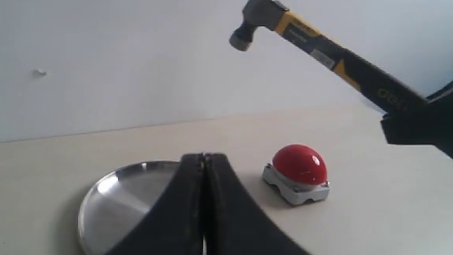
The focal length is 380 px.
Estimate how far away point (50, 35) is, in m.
0.615
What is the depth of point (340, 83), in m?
1.044
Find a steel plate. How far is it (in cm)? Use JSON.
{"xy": [122, 197], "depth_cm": 56.6}
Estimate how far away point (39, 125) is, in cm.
67.2
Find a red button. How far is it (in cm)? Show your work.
Position in the image: (297, 162)
Opposite edges: (293, 181), (310, 148)
Size in pixels = √((310 - 293)² + (181 - 148)²) = 37 px
Physical size ≈ 6.5 cm
Distance = focal length × physical size / size in pixels = 380 × 6.5 / 37 = 66.8 cm
